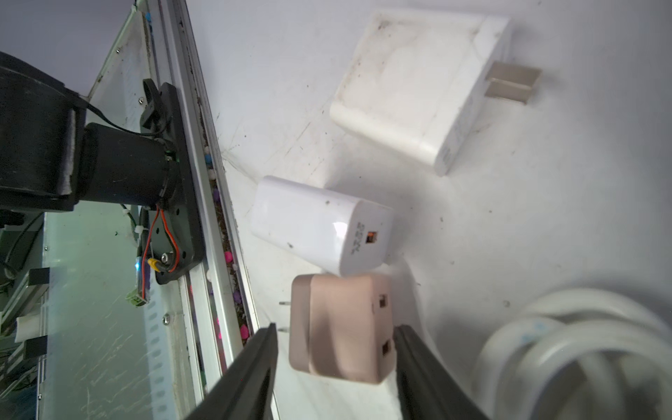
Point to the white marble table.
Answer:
(545, 218)
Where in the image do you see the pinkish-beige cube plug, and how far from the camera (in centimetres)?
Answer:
(345, 327), 10.1 cm
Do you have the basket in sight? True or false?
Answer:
false
